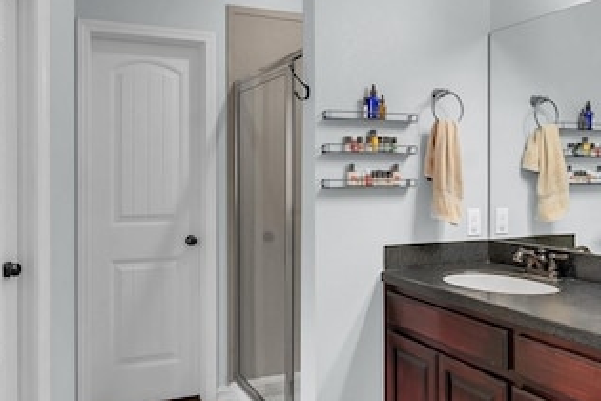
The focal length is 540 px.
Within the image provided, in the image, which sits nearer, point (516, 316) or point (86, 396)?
point (516, 316)

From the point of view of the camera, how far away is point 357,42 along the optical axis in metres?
2.16

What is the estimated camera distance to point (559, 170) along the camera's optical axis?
7.28 feet

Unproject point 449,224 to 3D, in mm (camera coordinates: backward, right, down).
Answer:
(-2354, 639, 100)

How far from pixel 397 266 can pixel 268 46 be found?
1.64 meters

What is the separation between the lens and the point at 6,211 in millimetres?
2204

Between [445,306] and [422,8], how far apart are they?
1.24 metres

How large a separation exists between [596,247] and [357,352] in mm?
999

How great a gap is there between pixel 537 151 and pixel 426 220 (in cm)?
54

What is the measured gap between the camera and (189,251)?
3.16m

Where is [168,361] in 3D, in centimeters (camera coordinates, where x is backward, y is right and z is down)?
(-318, -76, 93)

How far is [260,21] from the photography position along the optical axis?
3201 millimetres

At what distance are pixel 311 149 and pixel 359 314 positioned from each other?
0.69m

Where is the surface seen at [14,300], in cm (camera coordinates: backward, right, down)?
(-225, -118, 41)

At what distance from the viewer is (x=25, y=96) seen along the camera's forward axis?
7.25 ft

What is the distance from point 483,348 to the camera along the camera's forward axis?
1746mm

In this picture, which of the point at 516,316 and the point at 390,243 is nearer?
the point at 516,316

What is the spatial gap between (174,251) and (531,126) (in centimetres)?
199

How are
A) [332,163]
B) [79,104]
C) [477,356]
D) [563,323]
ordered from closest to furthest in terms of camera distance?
[563,323]
[477,356]
[332,163]
[79,104]

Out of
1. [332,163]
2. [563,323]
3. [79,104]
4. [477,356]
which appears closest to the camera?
[563,323]

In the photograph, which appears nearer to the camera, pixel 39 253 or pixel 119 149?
pixel 39 253

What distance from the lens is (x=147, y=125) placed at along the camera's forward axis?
3041mm

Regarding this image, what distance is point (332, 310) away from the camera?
217cm
